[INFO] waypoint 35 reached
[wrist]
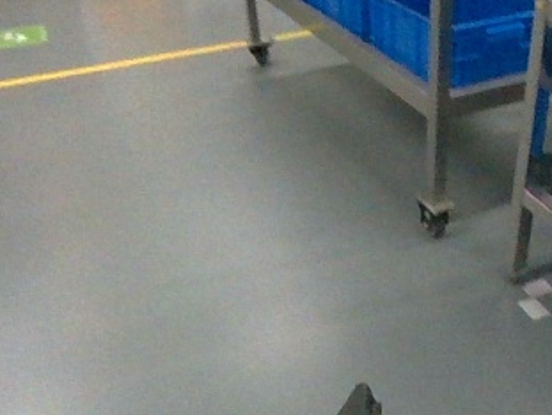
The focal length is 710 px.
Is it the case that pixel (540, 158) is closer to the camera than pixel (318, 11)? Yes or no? yes
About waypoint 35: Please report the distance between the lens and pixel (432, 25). 1.59 m
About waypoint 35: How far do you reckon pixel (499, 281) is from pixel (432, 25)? 0.62 m
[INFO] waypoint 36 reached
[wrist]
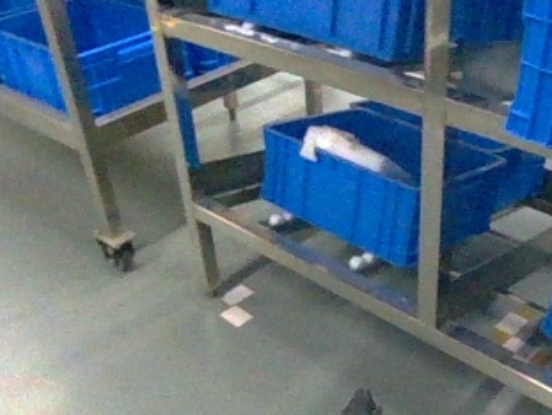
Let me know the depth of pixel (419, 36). 1.08 m
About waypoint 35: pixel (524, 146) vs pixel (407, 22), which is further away pixel (407, 22)
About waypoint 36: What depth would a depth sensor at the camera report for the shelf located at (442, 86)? 0.95 m
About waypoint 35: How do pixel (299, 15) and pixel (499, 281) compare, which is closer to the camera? pixel (499, 281)
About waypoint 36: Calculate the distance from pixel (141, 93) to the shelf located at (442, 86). 1.00 m
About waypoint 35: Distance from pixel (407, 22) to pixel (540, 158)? 0.51 m
